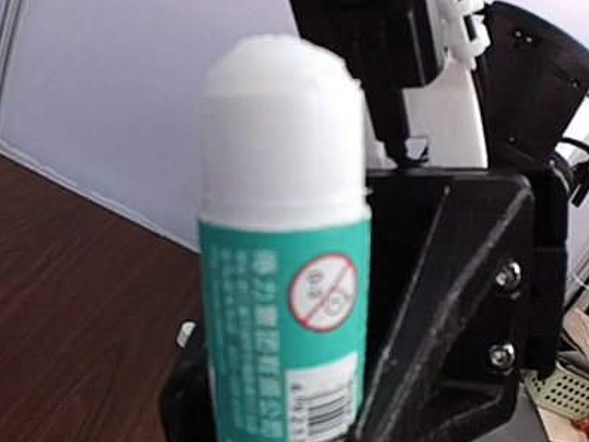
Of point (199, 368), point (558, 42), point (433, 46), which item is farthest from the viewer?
point (558, 42)

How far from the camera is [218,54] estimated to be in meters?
0.682

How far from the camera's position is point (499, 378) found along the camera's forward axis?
0.116 meters

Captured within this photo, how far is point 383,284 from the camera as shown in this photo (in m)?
0.139

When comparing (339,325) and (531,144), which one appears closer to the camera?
(339,325)

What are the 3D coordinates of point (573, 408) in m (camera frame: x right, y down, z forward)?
(0.478, 0.316, 0.723)

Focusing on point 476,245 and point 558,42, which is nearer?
point 476,245

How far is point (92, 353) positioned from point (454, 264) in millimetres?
486

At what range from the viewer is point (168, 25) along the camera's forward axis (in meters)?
0.677

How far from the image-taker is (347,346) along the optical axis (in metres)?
0.062

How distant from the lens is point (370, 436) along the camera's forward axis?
2.53 inches

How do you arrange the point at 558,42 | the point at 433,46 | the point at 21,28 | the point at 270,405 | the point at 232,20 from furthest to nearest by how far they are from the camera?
1. the point at 21,28
2. the point at 232,20
3. the point at 558,42
4. the point at 433,46
5. the point at 270,405

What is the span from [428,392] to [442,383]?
0.147ft

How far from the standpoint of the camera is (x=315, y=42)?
0.128 m

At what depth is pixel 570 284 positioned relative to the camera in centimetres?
70.7

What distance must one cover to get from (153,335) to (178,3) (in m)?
0.461

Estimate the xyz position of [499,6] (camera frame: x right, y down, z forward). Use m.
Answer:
(0.084, -0.088, 0.181)

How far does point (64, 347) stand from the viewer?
47.8cm

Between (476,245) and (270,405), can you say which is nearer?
(270,405)

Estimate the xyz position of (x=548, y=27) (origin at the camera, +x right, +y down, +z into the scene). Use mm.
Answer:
(98, -75, 168)

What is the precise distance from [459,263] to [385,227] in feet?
0.142

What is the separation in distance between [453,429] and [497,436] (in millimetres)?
663

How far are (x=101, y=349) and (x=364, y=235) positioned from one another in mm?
508
